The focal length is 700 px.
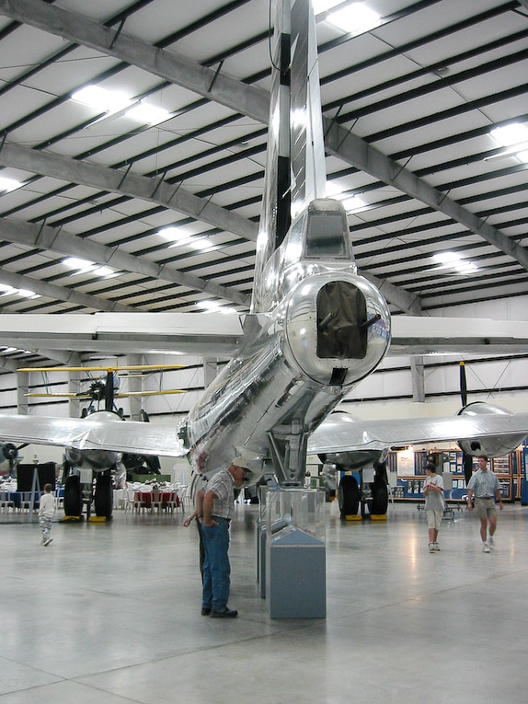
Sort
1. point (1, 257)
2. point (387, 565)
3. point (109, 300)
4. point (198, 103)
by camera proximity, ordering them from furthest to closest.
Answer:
point (109, 300) > point (1, 257) > point (198, 103) > point (387, 565)

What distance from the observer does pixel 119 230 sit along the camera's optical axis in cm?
2476

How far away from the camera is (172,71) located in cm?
1441

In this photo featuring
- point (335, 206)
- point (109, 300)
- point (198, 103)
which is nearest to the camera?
point (335, 206)

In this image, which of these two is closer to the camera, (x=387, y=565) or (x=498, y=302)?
(x=387, y=565)

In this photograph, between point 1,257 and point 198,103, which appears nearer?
point 198,103

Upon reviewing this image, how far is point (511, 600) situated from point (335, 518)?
39.8ft

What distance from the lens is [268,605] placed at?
6409mm

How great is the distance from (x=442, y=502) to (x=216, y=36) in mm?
10107

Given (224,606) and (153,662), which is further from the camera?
(224,606)

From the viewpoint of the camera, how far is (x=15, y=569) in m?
9.34

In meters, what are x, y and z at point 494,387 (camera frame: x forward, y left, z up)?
(30.59, -10.11, -1.57)

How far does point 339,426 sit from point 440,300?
62.0 ft

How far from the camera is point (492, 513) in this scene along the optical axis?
1111cm

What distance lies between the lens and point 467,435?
1332cm

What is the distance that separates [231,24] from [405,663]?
1258cm

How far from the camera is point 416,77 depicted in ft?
50.5

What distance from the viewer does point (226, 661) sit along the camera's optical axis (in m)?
4.77

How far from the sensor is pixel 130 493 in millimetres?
27701

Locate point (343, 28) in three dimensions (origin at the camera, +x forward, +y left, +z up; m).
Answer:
(13.67, -1.56, 6.35)

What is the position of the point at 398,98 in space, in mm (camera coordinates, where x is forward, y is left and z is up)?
(16450, -3180, 5970)

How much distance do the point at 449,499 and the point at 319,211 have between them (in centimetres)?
2420

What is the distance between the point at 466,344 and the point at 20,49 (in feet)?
39.0
